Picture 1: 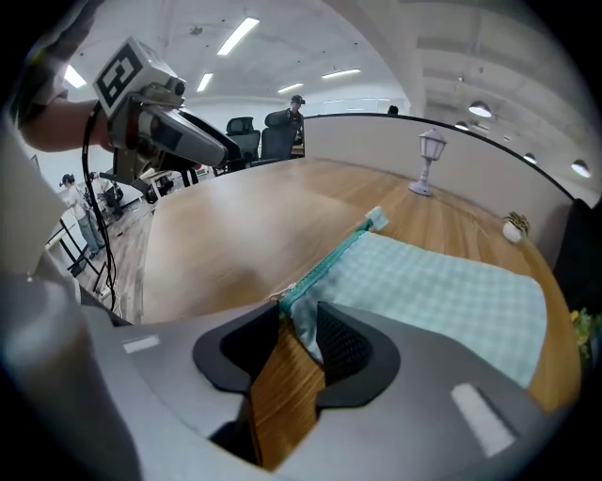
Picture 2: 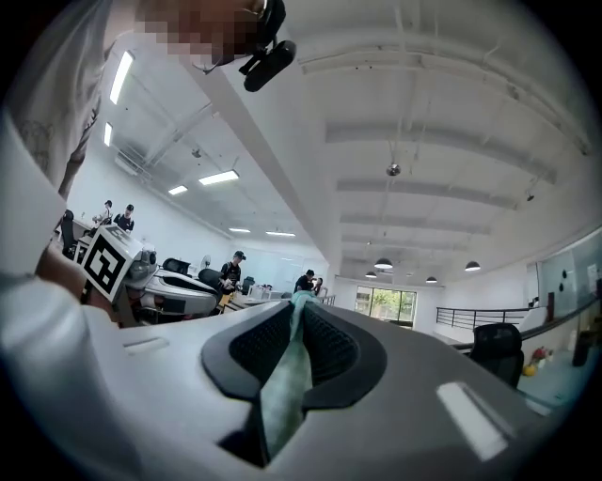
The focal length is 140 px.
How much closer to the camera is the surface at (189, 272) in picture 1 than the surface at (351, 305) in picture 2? 230.9 inches
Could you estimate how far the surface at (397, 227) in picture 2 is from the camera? roughly 163.8 inches
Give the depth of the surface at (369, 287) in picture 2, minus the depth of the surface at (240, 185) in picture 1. 217.3 inches
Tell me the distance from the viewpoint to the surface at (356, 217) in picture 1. roughly 9.1 inches
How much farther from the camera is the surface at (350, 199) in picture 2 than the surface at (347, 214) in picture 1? 138.6 inches
